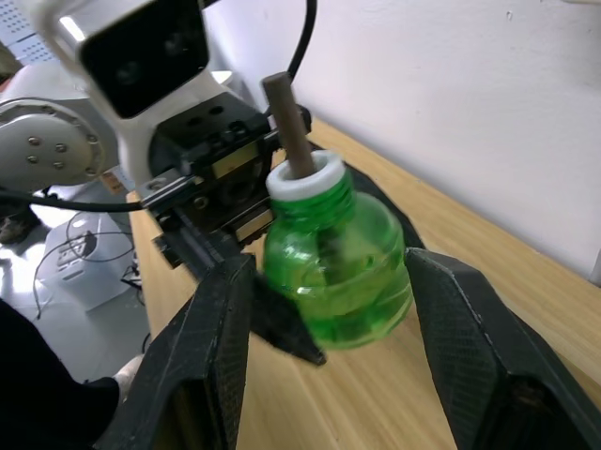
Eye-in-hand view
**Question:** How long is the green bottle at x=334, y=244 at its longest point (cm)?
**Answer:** Approximately 6.0 centimetres.

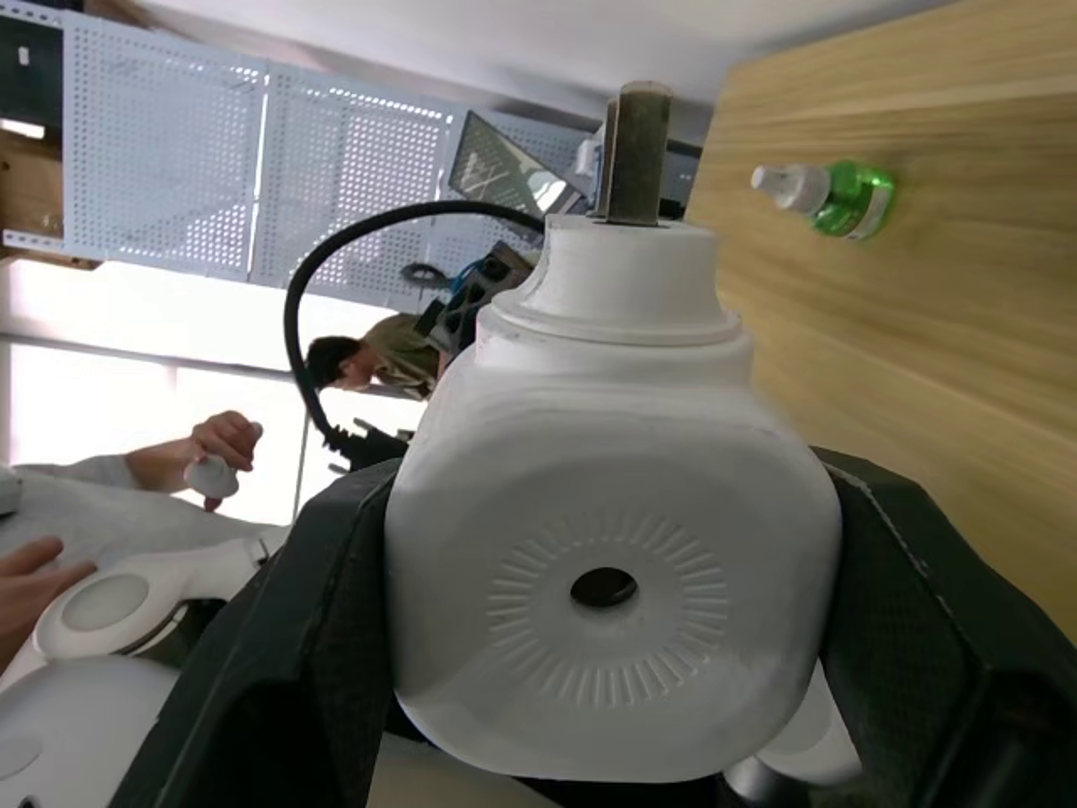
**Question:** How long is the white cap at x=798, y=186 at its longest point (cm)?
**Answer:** Approximately 4.3 centimetres.

